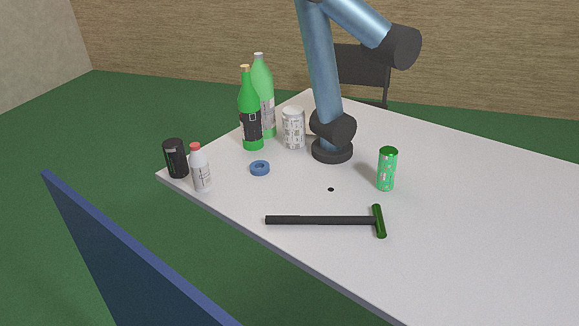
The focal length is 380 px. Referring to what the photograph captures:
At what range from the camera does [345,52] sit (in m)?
2.53

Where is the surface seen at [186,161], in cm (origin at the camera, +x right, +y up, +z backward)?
(-33.3, 0.5, -123.2)

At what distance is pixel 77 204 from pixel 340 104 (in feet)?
2.53

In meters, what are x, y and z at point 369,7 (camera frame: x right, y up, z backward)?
(0.202, 0.394, -0.967)

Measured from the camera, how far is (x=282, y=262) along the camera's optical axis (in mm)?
2101

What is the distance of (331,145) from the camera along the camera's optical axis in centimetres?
126.2

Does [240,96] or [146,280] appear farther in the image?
[240,96]

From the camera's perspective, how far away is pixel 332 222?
1.02 meters

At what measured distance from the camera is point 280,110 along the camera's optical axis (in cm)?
161.7

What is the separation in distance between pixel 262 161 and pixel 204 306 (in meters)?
0.68

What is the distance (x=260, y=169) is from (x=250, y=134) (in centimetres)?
15.7

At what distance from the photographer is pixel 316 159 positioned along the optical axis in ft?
4.23

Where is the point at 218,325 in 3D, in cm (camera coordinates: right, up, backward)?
(-11.7, -26.7, -62.7)

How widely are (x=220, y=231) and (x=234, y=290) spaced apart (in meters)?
0.45

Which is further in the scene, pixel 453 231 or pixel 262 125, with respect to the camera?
pixel 262 125

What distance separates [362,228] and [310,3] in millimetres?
597

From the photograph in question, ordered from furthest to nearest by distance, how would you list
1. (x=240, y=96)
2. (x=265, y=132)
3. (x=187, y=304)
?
(x=265, y=132) → (x=240, y=96) → (x=187, y=304)

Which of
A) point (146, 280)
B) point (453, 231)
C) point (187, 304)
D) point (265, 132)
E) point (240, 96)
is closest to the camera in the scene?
point (187, 304)

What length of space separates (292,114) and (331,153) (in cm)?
18.4

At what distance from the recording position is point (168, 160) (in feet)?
3.92

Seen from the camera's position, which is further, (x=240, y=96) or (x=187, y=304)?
(x=240, y=96)

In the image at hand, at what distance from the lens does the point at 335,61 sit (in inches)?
43.11

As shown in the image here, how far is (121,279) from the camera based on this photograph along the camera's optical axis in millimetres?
955
